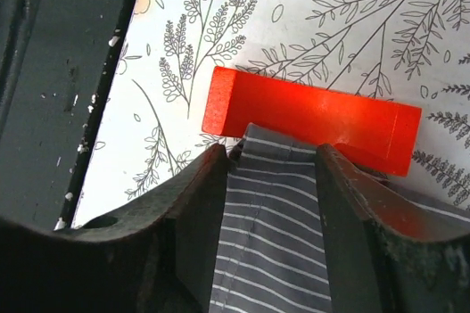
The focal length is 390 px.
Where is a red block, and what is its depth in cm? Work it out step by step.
Location: (310, 119)
Edges: (208, 98), (415, 143)
Span in pixels = √((415 - 208)² + (143 - 98)²) = 212 px
Real span ≈ 7.9 cm
Distance = focal length × real span / span in pixels = 390 × 7.9 / 212 = 14.5 cm
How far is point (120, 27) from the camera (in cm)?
17.0
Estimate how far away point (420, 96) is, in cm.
15.7
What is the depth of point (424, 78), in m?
0.16
